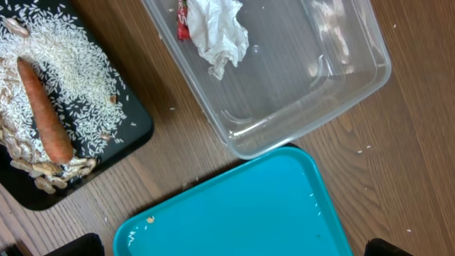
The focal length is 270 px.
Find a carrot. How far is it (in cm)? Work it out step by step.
Location: (53, 135)
Edges: (17, 65), (66, 162)
Span in the image = √((66 - 17)² + (162 - 65)²) = 109 px
True span ≈ 12.2 cm
Depth = focal length × true span / span in the image = 270 × 12.2 / 109 = 30.2 cm
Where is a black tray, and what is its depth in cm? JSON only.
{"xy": [33, 198], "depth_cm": 33.6}
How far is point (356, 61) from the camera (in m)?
0.371
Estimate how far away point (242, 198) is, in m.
0.387
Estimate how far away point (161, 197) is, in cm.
37.1
